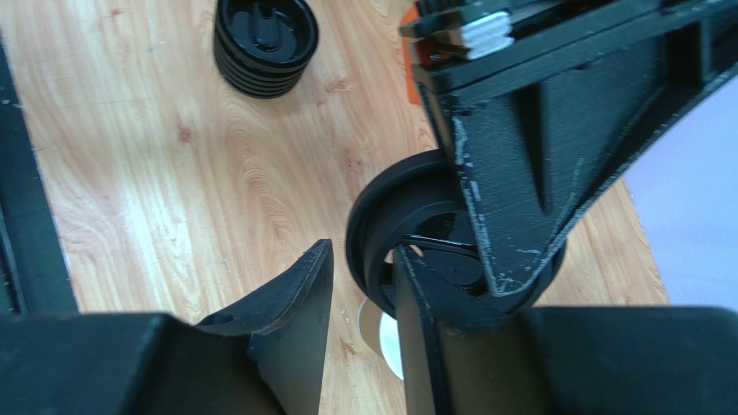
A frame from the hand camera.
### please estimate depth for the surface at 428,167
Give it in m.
0.136m, roughly.

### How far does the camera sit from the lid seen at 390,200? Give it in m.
Close to 0.143m.

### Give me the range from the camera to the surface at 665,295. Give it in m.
Roughly 0.561m from the viewpoint.

